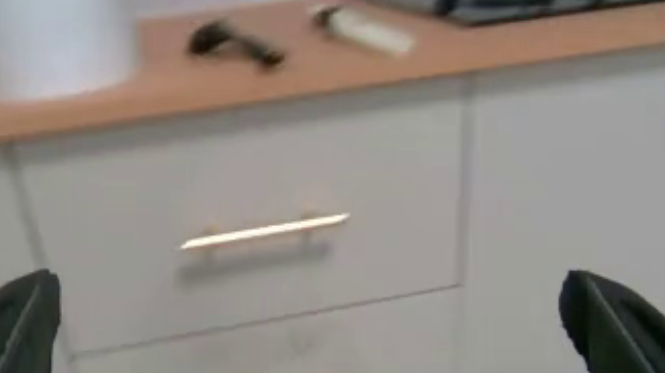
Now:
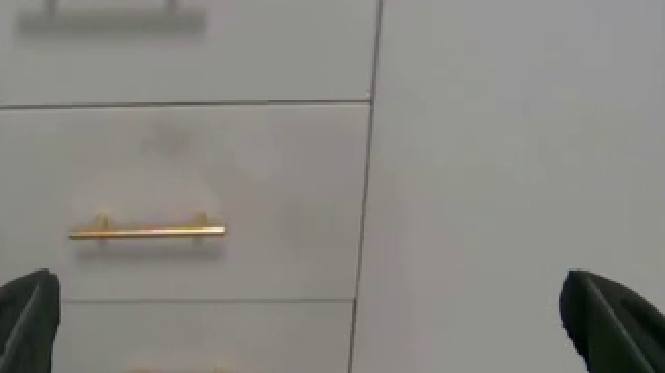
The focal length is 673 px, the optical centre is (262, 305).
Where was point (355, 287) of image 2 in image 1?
out of view
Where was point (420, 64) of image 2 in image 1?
[493, 254]
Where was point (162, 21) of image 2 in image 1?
[297, 257]
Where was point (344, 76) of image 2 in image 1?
[434, 270]
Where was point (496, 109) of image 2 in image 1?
[549, 276]
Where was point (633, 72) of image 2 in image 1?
[641, 234]
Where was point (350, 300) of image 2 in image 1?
out of view
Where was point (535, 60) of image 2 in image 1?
[574, 238]
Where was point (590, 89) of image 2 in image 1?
[614, 250]
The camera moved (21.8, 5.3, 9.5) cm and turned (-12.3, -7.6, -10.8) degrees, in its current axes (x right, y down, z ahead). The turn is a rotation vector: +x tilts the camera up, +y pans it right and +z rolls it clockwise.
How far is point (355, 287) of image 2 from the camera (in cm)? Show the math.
Match in image 1: out of view, so can't triangulate
Estimated depth ≈ 69.6 cm
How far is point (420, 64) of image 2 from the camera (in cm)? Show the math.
Match in image 1: (493, 254)
Lens distortion: small
Without the rotation = (493, 254) rotated by (12.3, 7.6, 10.8) degrees = (629, 155)
Shift in x = 629 − 420 = 209 px
Pixels from centre = 629 − 262 = 367 px
Depth = (focal length × move right − pixels from centre × move ahead) ÷ shift = (673 × 21.8 − 367 × 9.5) ÷ 209 = (14671.4 − 3486.5) ÷ 209 = 11184.9 ÷ 209 = 53.5 cm
